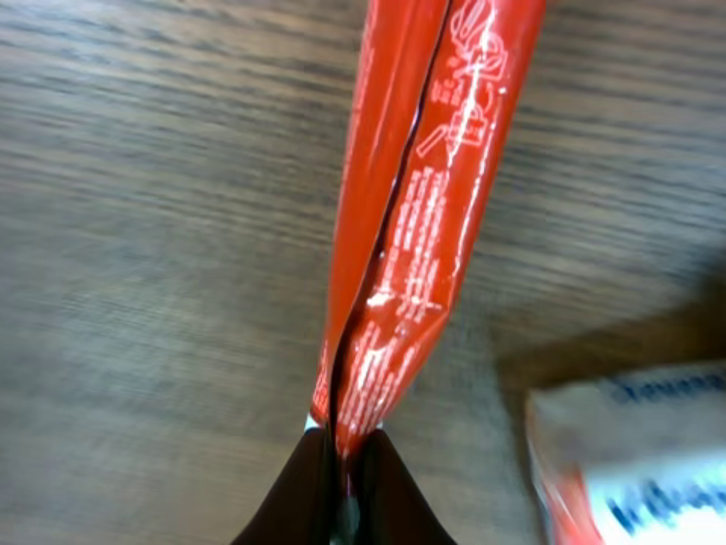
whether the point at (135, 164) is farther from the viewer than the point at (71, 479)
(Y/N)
N

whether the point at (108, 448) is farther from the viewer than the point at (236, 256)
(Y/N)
Y

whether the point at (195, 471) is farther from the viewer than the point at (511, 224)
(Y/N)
Y

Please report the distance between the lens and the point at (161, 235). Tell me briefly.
10.2 centimetres.

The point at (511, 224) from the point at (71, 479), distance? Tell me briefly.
approx 13.3 centimetres

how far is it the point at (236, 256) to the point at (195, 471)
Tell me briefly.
I get 6.4 centimetres.

